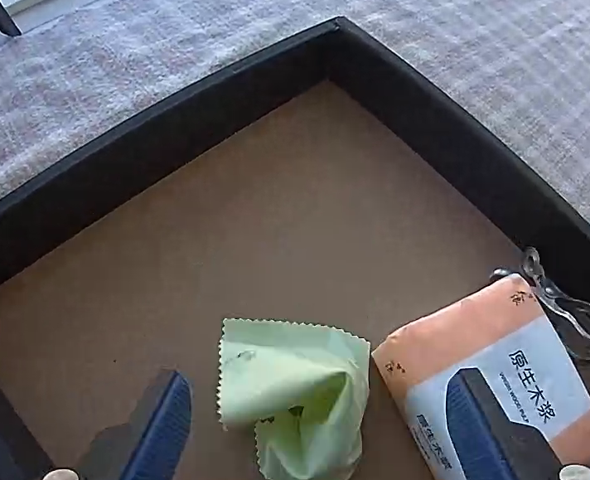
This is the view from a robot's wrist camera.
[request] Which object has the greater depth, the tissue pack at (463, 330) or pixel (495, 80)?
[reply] pixel (495, 80)
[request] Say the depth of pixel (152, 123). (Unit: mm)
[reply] 263 mm
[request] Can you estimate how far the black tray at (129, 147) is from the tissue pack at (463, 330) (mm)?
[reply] 194 mm
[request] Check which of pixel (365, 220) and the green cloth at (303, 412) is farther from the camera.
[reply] pixel (365, 220)
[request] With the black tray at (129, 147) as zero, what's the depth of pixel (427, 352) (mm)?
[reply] -40 mm
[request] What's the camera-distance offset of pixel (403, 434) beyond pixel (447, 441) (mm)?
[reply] 34 mm
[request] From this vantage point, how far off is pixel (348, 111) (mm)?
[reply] 349 mm
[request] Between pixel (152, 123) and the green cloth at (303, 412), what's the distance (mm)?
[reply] 167 mm
